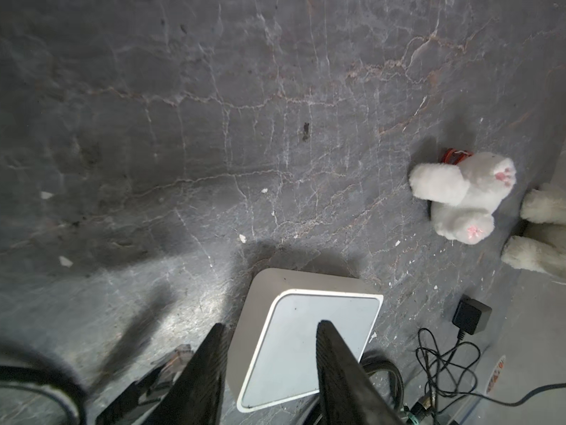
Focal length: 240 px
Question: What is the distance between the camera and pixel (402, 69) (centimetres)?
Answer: Estimated at 16.0 centimetres.

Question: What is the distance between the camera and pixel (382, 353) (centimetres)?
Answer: Estimated at 26.1 centimetres.

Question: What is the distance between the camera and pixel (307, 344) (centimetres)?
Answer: Estimated at 14.6 centimetres.

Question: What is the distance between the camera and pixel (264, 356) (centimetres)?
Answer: Estimated at 12.8 centimetres.

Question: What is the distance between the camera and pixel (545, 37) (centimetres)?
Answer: Estimated at 28.3 centimetres.

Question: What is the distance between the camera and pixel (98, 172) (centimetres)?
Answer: Estimated at 8.4 centimetres.

